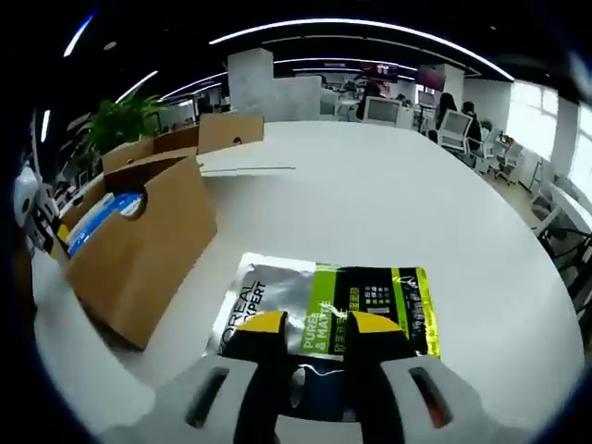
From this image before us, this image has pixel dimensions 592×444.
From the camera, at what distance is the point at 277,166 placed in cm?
34.9

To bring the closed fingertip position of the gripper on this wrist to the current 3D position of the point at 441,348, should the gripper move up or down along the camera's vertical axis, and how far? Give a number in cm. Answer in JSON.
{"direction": "down", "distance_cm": 3.1}

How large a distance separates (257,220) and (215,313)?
0.118 metres

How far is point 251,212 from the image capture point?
0.768ft

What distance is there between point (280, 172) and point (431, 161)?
32.7cm

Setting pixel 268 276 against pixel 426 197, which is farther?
pixel 426 197

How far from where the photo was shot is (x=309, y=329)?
0.382 ft

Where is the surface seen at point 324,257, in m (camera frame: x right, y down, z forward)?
(0.014, 0.029, 0.170)

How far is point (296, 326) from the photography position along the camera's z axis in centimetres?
11.9

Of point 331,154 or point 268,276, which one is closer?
point 268,276

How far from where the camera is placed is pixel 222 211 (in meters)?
0.241

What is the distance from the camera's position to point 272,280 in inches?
5.95

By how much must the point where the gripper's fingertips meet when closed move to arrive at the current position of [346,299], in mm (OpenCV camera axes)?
(16, -2, 4)

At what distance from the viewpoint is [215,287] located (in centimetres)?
14.9

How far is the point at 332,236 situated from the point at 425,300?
0.351 ft

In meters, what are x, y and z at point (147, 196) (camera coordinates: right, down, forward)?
(-0.120, -0.021, 0.107)

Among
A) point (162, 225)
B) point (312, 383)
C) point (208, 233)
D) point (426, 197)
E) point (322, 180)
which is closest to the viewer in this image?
point (312, 383)

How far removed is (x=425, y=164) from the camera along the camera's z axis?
340mm

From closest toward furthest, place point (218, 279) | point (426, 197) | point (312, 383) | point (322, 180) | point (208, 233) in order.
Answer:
point (312, 383) → point (218, 279) → point (208, 233) → point (426, 197) → point (322, 180)

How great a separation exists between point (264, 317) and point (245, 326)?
0.043 ft

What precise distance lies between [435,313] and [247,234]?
0.193 m

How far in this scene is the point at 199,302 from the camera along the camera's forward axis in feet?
0.444

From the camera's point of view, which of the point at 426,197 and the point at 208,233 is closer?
the point at 208,233

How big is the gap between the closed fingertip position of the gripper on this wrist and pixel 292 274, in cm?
4.0

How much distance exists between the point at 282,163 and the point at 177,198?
0.806ft

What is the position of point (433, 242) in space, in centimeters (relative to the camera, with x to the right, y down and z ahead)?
(12.9, 1.8, 17.2)

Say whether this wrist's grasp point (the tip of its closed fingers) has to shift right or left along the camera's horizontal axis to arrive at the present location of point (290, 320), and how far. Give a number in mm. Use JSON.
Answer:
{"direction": "left", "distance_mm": 24}
